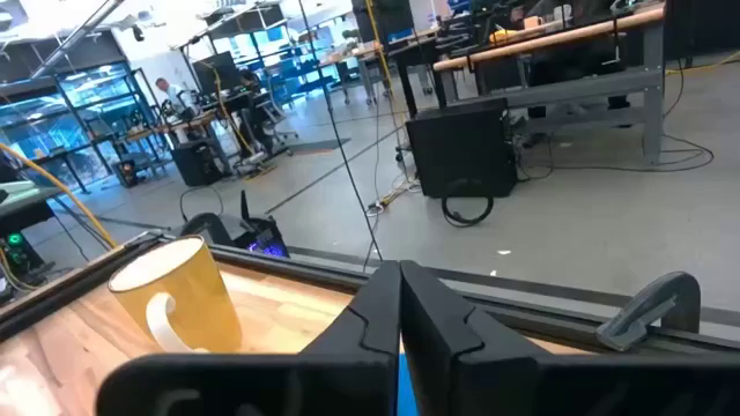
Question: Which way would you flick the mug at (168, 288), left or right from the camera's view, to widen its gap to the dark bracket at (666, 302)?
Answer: left

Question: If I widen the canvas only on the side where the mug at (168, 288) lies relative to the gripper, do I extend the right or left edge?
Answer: left

